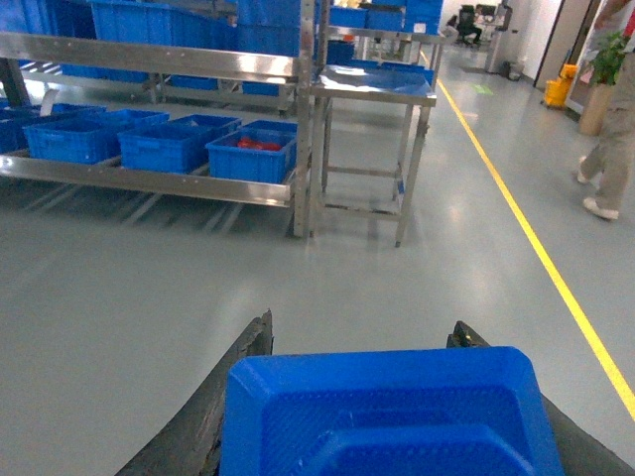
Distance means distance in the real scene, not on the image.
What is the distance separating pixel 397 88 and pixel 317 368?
6.270 feet

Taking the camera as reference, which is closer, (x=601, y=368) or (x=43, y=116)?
(x=601, y=368)

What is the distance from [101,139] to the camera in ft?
6.262

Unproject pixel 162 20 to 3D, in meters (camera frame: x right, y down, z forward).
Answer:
(-0.642, -0.890, 1.561)

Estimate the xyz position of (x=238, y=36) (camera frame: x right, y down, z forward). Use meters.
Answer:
(-0.432, -1.039, 1.961)

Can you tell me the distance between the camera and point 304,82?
5.498ft

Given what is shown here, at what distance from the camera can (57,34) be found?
5.282ft

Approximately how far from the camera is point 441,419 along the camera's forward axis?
0.197ft

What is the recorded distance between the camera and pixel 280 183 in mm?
1873

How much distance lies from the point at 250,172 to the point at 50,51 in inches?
35.60

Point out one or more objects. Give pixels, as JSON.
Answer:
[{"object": "bottom shelf", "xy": [149, 181]}]

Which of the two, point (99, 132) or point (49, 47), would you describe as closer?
point (49, 47)

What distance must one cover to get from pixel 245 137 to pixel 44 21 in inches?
37.82

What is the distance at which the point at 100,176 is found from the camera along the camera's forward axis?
1.865 metres

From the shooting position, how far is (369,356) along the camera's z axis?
0.215ft

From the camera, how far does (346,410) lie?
61 mm

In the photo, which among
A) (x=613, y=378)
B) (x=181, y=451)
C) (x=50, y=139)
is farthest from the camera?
(x=50, y=139)
